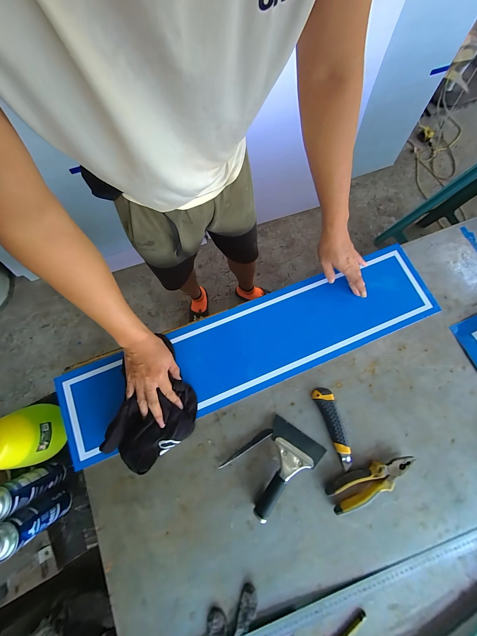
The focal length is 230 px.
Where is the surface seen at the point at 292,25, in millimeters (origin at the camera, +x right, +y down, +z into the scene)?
(54, -291, 231)

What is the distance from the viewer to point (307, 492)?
0.47m

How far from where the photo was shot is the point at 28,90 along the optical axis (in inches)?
7.40

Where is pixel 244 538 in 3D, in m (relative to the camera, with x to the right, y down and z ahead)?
(0.013, 0.436, 0.459)

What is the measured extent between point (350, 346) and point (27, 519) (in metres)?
0.80

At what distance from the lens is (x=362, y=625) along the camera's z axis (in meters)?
0.42

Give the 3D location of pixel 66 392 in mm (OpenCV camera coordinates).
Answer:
(-376, 162, 506)

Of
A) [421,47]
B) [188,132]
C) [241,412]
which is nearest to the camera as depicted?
[188,132]

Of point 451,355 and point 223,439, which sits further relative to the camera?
point 451,355

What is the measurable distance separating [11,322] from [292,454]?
163.3 centimetres

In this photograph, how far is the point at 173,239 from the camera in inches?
23.28

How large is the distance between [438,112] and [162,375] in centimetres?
243.0

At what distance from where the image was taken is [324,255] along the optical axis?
50.3 cm

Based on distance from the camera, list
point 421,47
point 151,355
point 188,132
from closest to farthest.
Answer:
point 188,132, point 151,355, point 421,47

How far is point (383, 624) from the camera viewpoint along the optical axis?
16.71 inches

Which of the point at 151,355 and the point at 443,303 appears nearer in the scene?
the point at 151,355

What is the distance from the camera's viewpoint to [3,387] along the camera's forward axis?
1.18 metres

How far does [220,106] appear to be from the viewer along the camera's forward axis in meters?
0.28

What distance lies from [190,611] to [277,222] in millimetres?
1603

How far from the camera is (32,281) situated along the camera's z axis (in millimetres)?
1357

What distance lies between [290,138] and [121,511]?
3.619 feet

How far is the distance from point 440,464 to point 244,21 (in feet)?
2.54

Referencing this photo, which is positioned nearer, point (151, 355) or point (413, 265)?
point (151, 355)
